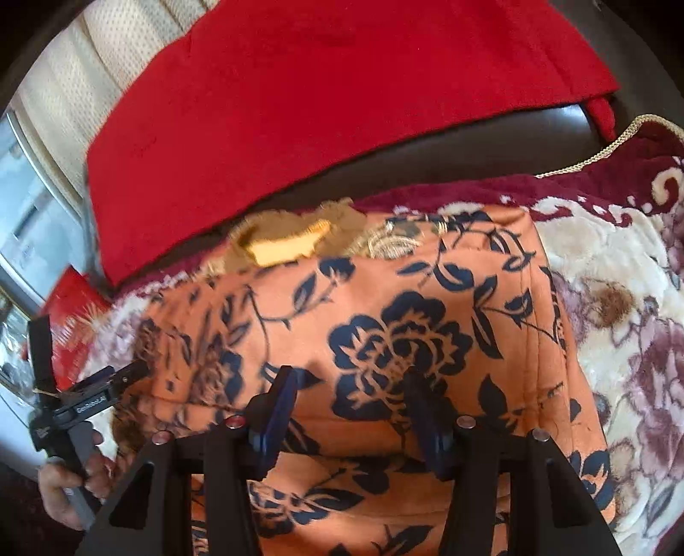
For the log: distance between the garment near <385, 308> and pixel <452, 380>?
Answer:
Approximately 5.1 centimetres
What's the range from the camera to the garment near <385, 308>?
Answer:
Approximately 13.7 centimetres
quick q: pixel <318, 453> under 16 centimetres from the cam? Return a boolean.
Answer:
True
